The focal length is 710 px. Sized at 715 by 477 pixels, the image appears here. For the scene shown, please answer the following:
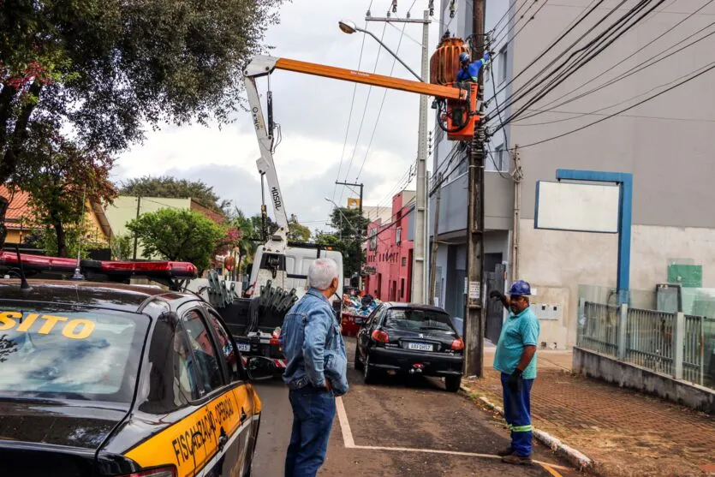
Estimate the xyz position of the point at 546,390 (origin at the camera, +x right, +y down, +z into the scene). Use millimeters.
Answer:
(3466, 2776, 12961)

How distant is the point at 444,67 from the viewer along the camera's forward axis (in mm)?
13609

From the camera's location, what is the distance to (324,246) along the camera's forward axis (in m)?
17.9

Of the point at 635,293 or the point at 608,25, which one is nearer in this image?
the point at 635,293

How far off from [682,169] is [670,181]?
20.4 inches

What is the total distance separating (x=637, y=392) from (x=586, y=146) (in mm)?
10836

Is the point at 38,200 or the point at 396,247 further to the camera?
the point at 396,247

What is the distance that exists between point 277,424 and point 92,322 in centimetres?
555

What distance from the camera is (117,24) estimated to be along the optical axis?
37.2 feet

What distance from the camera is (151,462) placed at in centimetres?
258

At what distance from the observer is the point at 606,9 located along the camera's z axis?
21.6 meters

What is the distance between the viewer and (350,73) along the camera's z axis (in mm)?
12422

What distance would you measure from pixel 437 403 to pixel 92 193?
988 centimetres

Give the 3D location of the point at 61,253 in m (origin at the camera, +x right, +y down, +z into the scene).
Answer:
(-7.37, 0.38, 17.59)

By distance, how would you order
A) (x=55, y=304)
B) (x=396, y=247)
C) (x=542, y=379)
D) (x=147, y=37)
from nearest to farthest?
(x=55, y=304) → (x=147, y=37) → (x=542, y=379) → (x=396, y=247)

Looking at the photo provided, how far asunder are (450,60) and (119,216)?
4347 centimetres

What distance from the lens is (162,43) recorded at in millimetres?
12383

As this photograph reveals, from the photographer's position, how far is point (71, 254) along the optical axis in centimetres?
1955

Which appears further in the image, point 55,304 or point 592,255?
point 592,255

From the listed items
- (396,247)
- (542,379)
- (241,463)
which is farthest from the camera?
(396,247)

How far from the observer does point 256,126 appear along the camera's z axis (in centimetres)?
1353

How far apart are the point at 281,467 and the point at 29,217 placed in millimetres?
16375

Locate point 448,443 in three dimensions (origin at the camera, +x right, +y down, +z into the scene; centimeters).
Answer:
(105, 236, 817)
